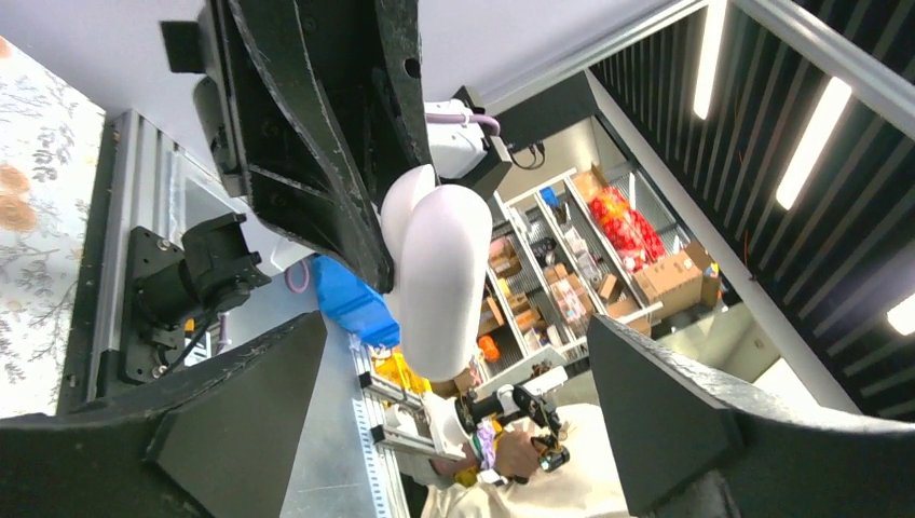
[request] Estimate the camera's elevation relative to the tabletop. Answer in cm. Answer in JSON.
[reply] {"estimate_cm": 41}
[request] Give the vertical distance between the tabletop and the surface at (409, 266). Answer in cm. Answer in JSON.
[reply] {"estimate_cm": 38}
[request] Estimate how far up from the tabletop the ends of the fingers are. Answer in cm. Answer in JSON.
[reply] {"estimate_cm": 38}
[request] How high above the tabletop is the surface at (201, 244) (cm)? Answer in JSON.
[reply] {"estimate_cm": 12}
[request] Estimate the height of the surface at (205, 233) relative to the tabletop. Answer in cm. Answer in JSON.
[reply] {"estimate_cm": 12}
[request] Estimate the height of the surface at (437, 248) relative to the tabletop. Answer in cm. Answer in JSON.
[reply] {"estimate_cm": 39}
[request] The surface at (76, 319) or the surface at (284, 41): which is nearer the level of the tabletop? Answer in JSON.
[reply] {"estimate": "surface at (76, 319)"}
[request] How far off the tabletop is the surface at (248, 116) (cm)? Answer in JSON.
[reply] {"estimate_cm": 34}
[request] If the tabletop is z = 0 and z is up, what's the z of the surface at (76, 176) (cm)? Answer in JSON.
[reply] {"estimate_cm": 0}
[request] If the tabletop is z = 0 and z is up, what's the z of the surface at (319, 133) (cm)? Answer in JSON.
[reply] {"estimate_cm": 36}
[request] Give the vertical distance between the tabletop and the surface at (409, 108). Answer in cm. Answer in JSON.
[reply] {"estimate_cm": 39}
